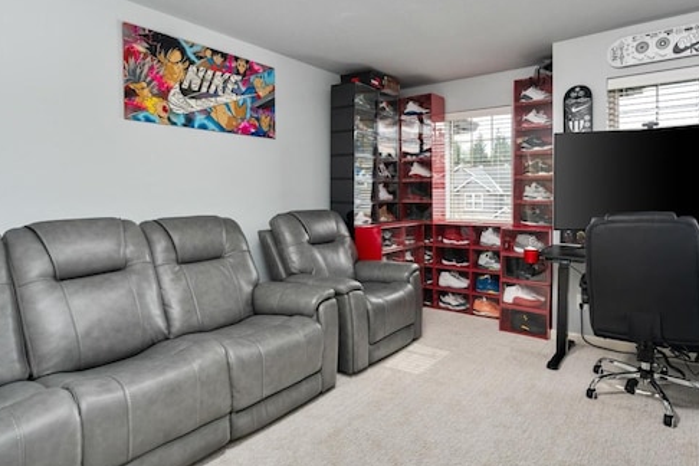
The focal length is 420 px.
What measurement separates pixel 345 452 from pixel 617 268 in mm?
1693

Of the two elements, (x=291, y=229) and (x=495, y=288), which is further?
(x=495, y=288)

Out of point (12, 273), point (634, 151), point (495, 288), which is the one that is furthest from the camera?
point (495, 288)

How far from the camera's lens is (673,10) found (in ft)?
8.74

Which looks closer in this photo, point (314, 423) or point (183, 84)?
point (314, 423)

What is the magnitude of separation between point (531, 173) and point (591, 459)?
2559 millimetres

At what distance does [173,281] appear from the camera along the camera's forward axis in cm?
262

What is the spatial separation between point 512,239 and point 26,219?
11.7 feet

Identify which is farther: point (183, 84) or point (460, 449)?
point (183, 84)

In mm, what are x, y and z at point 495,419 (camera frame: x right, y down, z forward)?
(812, 1021, 2347)

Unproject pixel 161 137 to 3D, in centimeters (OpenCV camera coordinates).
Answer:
(-129, -67, 300)

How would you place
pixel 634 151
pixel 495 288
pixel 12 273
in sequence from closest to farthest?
pixel 12 273 < pixel 634 151 < pixel 495 288

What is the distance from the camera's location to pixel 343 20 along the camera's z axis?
299cm

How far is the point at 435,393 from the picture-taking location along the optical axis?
8.79 feet

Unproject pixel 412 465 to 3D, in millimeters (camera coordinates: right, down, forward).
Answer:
(295, 1060, 2000)

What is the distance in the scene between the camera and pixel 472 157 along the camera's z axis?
15.0 feet

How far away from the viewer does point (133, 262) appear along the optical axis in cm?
248

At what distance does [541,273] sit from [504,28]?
207cm

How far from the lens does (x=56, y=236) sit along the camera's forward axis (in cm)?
224

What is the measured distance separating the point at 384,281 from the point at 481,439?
152cm

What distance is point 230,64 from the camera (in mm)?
3356

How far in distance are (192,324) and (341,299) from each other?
0.92 m

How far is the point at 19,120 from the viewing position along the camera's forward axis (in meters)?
2.39
